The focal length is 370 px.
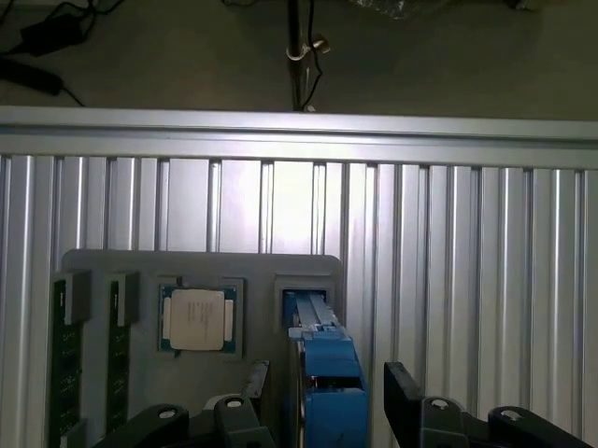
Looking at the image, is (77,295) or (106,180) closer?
(77,295)

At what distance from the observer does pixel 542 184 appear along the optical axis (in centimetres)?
28.1

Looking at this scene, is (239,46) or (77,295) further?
(239,46)

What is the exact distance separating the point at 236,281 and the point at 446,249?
0.158 meters

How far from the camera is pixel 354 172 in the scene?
27.9cm

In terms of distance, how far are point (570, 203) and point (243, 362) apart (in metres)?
0.276

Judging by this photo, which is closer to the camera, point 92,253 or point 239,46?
point 92,253

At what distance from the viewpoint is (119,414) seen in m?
0.252

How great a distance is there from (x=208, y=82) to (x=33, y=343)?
3.270ft

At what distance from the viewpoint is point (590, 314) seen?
27.8 cm

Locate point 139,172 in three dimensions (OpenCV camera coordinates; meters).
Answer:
(-0.121, -0.043, 0.278)

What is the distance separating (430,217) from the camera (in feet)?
0.915

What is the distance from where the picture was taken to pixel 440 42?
110.9cm

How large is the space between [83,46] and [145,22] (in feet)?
0.659

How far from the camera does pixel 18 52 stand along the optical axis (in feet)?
3.644

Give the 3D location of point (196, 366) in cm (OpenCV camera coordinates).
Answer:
(-7.3, 10.0, 26.4)

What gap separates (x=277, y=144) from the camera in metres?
0.278

